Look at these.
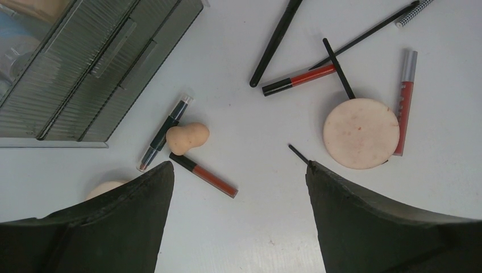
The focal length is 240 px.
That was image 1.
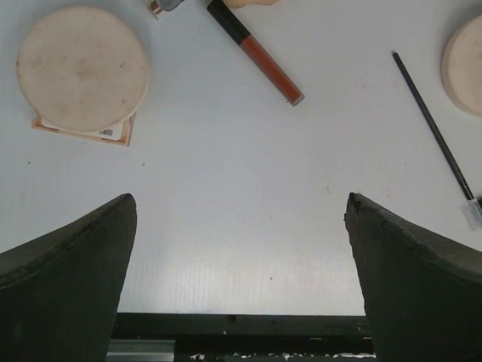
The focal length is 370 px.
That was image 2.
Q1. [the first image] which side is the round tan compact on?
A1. Right.

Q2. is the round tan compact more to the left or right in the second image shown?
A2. Left.

